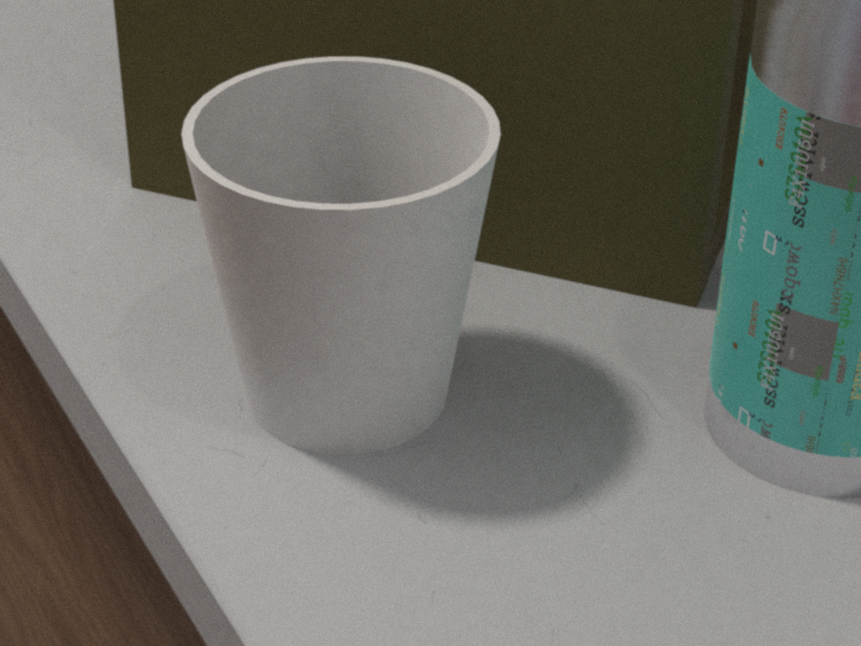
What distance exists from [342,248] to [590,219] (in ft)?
0.45

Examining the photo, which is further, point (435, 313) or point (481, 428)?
point (481, 428)

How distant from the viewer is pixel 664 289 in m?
0.57

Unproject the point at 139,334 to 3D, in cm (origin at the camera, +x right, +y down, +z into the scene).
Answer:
(-9.3, 0.4, 55.3)

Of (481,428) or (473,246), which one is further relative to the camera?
(481,428)

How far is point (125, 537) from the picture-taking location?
5.237ft

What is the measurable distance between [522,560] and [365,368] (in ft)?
0.22

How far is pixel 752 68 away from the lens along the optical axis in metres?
0.45

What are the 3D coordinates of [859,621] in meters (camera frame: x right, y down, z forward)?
(0.112, 0.078, 0.451)

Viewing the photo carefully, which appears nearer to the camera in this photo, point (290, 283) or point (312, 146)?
point (290, 283)

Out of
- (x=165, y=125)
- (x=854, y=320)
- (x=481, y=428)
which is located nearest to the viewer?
(x=854, y=320)

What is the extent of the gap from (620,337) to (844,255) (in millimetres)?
119

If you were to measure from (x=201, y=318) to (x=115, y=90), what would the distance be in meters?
0.17

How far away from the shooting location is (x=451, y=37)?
0.55 meters

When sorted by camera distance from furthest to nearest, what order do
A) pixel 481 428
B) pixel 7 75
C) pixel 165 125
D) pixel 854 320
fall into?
1. pixel 7 75
2. pixel 165 125
3. pixel 481 428
4. pixel 854 320

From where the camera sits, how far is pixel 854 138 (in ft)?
1.41

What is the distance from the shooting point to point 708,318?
0.56 meters

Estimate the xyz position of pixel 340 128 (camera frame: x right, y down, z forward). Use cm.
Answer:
(-2.7, -5.8, 52.0)

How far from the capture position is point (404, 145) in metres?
0.52

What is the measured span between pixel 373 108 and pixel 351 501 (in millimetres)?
118

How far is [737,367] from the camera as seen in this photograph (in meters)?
0.49

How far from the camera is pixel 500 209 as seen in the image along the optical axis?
57.5 cm

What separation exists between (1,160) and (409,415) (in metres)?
0.22
